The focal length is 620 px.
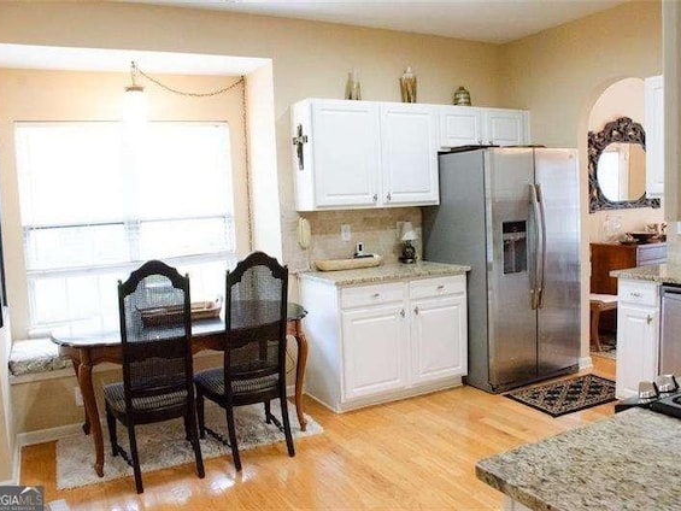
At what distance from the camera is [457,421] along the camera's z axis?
3.94 meters

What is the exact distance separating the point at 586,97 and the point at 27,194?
415 centimetres

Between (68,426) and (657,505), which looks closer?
(657,505)

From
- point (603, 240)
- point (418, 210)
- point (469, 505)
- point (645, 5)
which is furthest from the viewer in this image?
point (603, 240)

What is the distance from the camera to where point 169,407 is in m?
3.26

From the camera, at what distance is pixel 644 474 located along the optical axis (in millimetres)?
1108

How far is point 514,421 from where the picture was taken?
3.89 meters

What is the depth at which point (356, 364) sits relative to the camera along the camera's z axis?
415 cm

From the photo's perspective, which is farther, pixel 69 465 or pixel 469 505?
pixel 69 465

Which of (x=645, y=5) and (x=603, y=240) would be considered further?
(x=603, y=240)

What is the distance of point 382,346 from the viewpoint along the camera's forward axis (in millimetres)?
4241

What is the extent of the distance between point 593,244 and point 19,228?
16.6ft

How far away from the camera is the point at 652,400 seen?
1.45m

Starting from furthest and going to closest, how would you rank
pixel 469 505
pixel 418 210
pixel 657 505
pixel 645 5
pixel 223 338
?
pixel 418 210
pixel 645 5
pixel 223 338
pixel 469 505
pixel 657 505

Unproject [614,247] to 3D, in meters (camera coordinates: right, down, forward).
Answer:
(2.61, -0.07, 5.85)

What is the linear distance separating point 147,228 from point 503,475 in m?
3.99

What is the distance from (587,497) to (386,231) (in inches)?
156

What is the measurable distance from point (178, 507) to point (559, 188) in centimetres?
339

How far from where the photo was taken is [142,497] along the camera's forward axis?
311cm

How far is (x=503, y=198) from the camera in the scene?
434 cm

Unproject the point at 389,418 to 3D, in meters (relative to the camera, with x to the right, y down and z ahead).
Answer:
(0.32, 1.07, 4.04)

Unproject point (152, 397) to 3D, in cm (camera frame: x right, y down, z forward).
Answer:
(-97, 73, 322)

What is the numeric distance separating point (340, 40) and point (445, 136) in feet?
3.51
